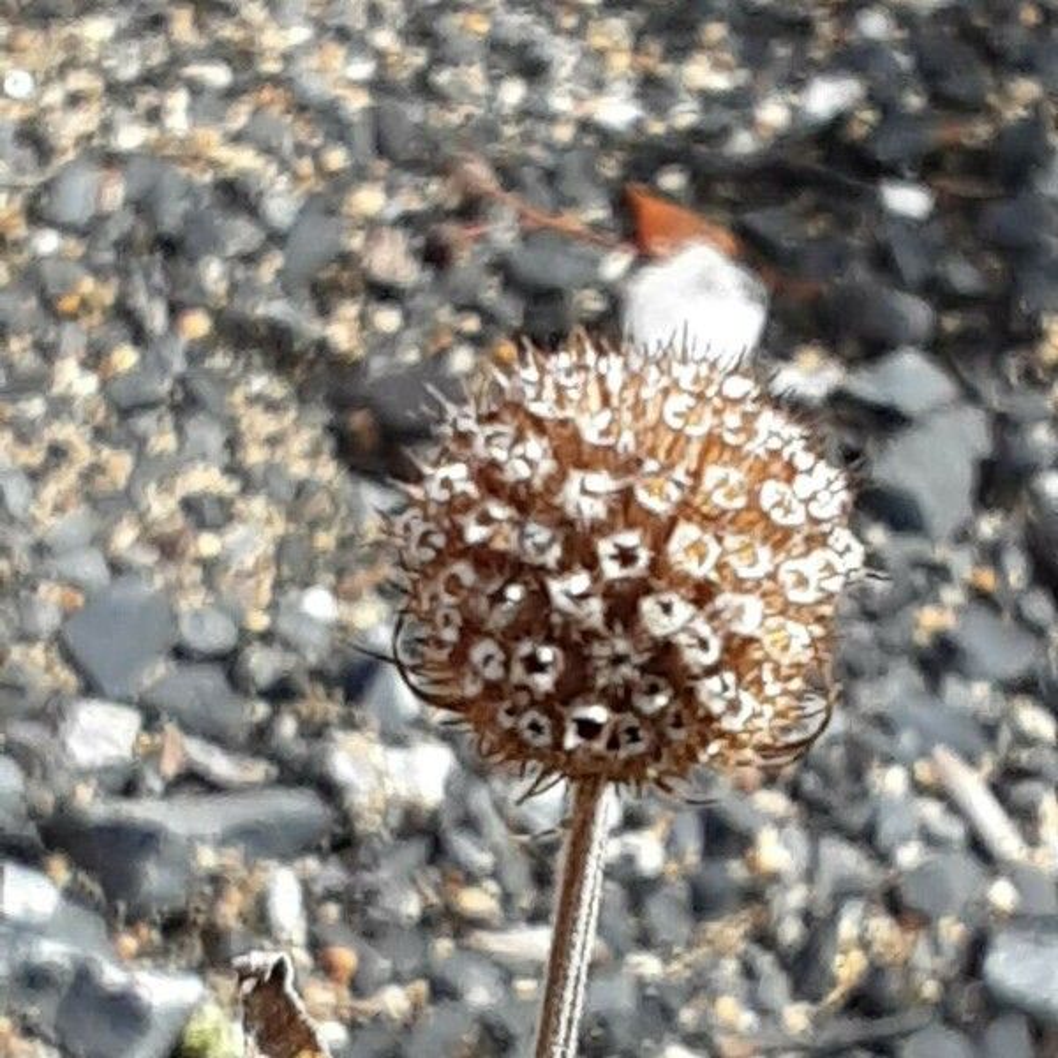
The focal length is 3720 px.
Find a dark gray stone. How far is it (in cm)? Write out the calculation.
Location: (173, 836)
Edges: (50, 843), (332, 815)
Apparent size = √((332 − 50)² + (843 − 815)²) = 283 px
Actual size ≈ 1.7 cm
Depth = focal length × actual size ÷ apparent size = 3720 × 1.7 ÷ 283 = 22.3 cm
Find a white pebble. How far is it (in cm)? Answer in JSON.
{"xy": [697, 305], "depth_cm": 25.3}
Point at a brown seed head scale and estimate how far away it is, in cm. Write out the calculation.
Location: (626, 568)
Edges: (411, 487), (831, 649)
Apparent size = √((831 − 411)² + (649 − 487)²) = 450 px
Actual size ≈ 2.2 cm
Depth = focal length × actual size ÷ apparent size = 3720 × 2.2 ÷ 450 = 18.2 cm
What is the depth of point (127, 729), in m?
0.232
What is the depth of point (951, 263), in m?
0.259
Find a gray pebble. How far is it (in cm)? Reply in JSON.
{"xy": [931, 473], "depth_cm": 24.7}
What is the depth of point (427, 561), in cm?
18.1
